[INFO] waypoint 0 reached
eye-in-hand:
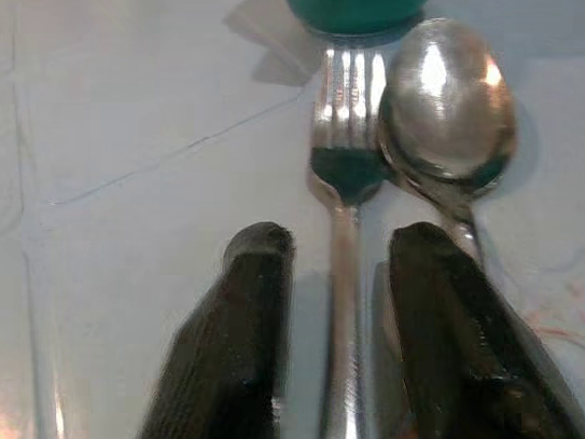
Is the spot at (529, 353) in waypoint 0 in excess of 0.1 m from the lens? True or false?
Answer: false
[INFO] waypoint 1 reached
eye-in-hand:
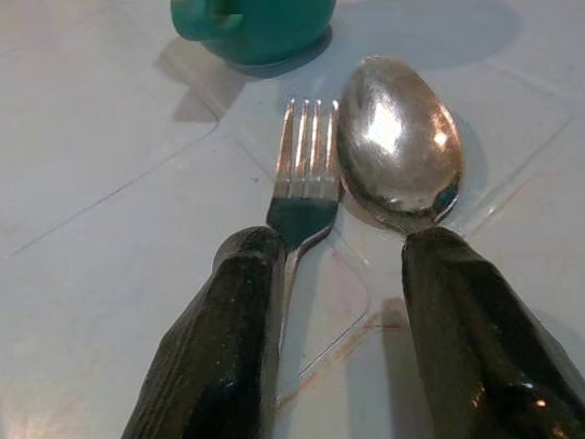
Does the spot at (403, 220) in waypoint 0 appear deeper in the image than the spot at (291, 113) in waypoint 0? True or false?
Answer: false
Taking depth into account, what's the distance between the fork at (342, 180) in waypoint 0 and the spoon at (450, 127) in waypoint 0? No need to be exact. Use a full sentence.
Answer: The estimated distance from the spoon at (450, 127) in waypoint 0 to the fork at (342, 180) in waypoint 0 is 0.04 m.
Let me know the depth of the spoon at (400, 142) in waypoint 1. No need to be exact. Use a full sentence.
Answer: The range from the camera to the spoon at (400, 142) in waypoint 1 is 0.13 m.
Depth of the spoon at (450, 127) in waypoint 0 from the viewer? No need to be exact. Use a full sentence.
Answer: The picture puts the spoon at (450, 127) in waypoint 0 at a depth of 0.13 m.
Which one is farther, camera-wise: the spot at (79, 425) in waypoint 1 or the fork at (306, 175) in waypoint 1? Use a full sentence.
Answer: Between the fork at (306, 175) in waypoint 1 and the spot at (79, 425) in waypoint 1, the one that lies farther from the camera is the fork at (306, 175) in waypoint 1.
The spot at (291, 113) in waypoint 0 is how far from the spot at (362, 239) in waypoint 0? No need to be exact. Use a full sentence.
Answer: In the real scene, the spot at (362, 239) in waypoint 0 and the spot at (291, 113) in waypoint 0 are separated by 0.06 m, point to point.
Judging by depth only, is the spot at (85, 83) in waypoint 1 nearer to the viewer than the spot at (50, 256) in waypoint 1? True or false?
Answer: false
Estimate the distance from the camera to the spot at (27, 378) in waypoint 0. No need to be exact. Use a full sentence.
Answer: The distance from the camera to the spot at (27, 378) in waypoint 0 is 0.10 m.
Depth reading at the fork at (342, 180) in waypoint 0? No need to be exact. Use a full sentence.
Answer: From the look of it, the fork at (342, 180) in waypoint 0 is 0.13 m from the camera.
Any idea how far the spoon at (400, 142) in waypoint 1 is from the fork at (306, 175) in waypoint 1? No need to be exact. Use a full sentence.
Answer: The spoon at (400, 142) in waypoint 1 and the fork at (306, 175) in waypoint 1 sit about 0.03 m from each other.
